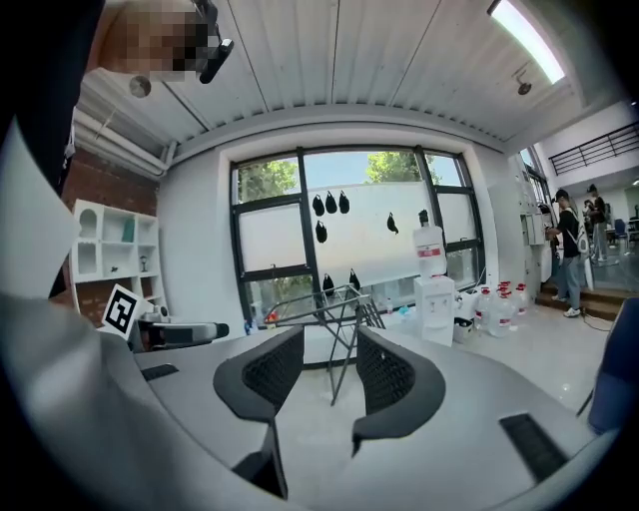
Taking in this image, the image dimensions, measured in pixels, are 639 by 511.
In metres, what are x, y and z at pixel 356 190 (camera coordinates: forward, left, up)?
(1.771, -0.363, 0.807)

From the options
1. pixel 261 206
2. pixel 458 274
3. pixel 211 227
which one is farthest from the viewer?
pixel 458 274

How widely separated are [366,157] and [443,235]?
4.882 ft

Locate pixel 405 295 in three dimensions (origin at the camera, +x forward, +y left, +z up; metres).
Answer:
(1.812, -1.020, -0.532)

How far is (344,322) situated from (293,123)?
236.6 cm

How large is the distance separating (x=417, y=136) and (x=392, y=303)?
2.267 metres

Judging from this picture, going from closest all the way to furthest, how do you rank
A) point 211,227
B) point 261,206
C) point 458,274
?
point 211,227 < point 261,206 < point 458,274

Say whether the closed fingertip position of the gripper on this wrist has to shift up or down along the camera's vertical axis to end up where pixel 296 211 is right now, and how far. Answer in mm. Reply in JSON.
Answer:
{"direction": "up", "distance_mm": 572}

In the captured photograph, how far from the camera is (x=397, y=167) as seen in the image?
5.929 ft

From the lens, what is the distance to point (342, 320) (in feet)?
5.568

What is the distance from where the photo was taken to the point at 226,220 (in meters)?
1.544

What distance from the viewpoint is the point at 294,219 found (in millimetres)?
1717

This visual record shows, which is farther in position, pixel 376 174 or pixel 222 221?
pixel 376 174

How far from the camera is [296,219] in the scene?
5.635 feet

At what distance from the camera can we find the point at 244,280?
1664 mm

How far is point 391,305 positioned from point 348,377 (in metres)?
0.911

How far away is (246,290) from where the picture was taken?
1726mm

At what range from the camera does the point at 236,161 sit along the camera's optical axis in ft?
5.389

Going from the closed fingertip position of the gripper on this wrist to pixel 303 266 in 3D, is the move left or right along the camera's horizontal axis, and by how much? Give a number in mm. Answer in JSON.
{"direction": "left", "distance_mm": 269}

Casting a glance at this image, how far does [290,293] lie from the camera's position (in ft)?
5.756

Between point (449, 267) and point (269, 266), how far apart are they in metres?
2.498

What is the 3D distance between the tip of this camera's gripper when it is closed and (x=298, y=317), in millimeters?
872

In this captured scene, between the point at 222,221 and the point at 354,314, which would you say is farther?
the point at 354,314

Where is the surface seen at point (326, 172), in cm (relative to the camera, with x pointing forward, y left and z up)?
(176.9, 0.8, 105.0)

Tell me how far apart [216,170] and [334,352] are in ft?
7.952

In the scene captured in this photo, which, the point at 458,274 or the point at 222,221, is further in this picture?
the point at 458,274

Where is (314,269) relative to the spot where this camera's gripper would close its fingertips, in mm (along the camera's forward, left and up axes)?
(1554, 143, -111)
